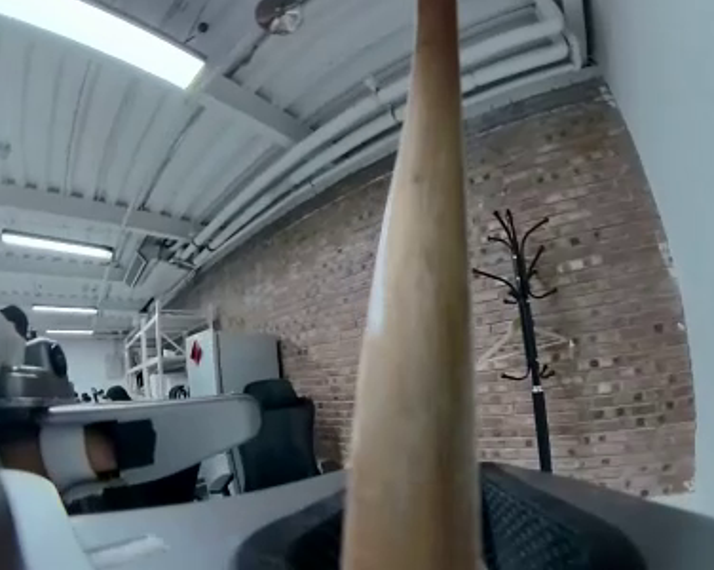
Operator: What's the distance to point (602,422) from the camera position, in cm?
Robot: 82.7 centimeters
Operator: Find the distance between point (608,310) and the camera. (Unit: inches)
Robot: 35.2 inches
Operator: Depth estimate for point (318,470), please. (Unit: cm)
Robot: 151.6 centimeters
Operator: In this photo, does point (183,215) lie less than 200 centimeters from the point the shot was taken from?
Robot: no
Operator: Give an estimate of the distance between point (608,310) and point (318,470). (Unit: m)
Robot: 1.755 meters
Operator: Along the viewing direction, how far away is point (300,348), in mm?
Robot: 2149 millimeters
